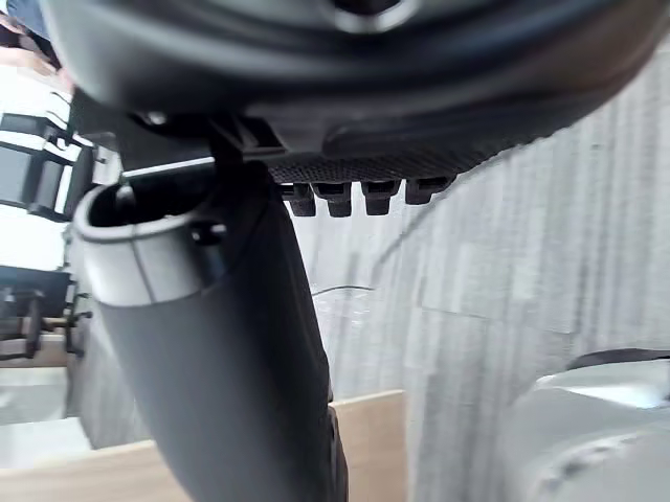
how much further back is the spot at (394, 359) compared to the spot at (396, 401)
(in inches) Number only.
4.9
Calculate the distance from the spot at (595, 466) to the spot at (373, 276). (in inches) Number only.
25.1
The spot at (467, 457) from the spot at (394, 359), distance, in inches? Number only.
8.9
